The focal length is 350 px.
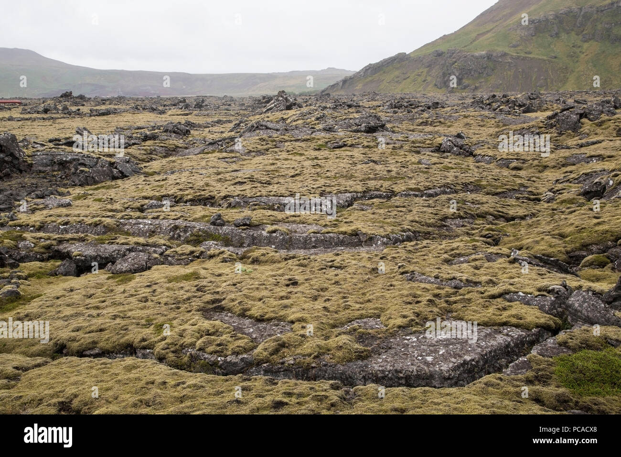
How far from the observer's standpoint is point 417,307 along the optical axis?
21156 mm

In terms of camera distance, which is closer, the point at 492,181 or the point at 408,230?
the point at 408,230

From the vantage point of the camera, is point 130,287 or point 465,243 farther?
point 465,243

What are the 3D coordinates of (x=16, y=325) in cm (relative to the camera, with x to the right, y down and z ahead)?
(-1778, 586, 2139)

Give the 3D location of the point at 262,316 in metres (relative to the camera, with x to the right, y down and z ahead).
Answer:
(-2.92, 5.36, 21.50)

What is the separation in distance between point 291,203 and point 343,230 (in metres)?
10.6

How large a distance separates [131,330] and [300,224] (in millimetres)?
21373

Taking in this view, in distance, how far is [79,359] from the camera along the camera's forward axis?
1852 cm

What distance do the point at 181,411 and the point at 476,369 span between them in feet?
41.7

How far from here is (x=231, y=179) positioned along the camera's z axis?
188 feet

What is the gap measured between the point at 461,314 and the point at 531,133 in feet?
253

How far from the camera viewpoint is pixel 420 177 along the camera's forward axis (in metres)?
55.8

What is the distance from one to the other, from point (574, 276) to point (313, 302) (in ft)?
59.9

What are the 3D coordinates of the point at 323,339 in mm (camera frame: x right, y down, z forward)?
(691, 5821, 18594)

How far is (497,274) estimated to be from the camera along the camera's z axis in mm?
25094

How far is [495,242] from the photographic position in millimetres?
34625

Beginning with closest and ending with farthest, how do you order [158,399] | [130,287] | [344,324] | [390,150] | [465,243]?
[158,399]
[344,324]
[130,287]
[465,243]
[390,150]

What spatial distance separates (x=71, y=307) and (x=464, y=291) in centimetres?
2621

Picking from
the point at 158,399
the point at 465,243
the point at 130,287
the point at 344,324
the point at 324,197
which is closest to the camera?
the point at 158,399

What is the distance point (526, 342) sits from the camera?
693 inches

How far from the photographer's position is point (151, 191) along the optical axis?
51.1 meters

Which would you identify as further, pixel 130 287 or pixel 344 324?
pixel 130 287

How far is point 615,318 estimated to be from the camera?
17609mm
